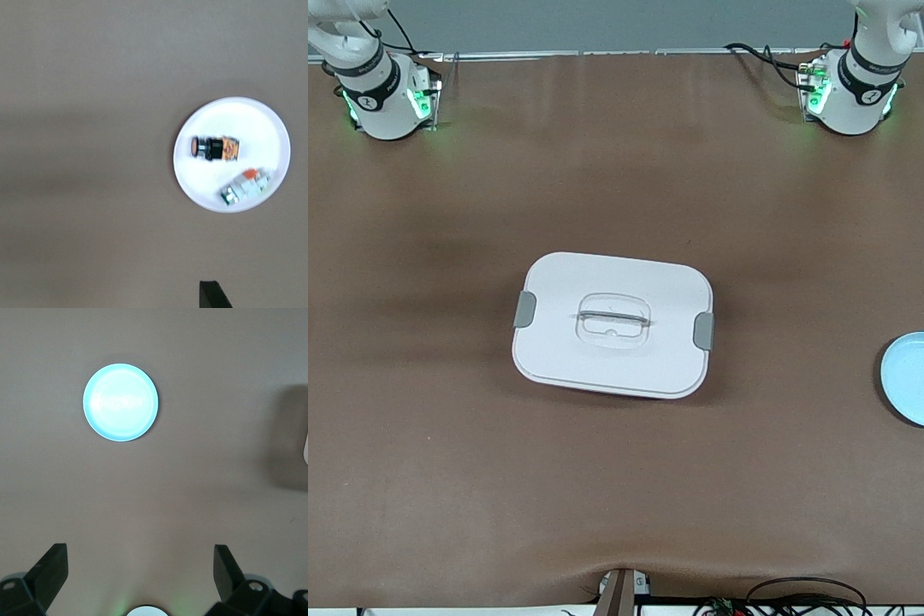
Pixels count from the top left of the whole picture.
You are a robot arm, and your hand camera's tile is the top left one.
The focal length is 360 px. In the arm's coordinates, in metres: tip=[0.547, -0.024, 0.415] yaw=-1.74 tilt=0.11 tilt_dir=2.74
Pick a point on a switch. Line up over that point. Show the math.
Switch: pixel (215, 148)
Going straight down, the gripper lands at: (114, 137)
Error right in the image ≈ 0.156 m
Error up in the image ≈ -0.014 m
Image right, in the arm's axes = (cos(yaw), sin(yaw)) = (cos(-1.74), sin(-1.74)) = (-0.168, -0.986)
Image up, in the arm's axes = (-sin(yaw), cos(yaw)) = (0.986, -0.168)
Move = error right * image right + error up * image up = 0.156 * (-0.168, -0.986) + (-0.014) * (0.986, -0.168) = (-0.040, -0.151) m
Goal = tip + move = (0.547, -0.024) + (-0.040, -0.151) = (0.507, -0.175) m
Distance to move = sqrt((-0.040)^2 + (-0.151)^2) = 0.156 m
Lined up before moving (within 0.02 m)? 0.156 >= 0.02, so no
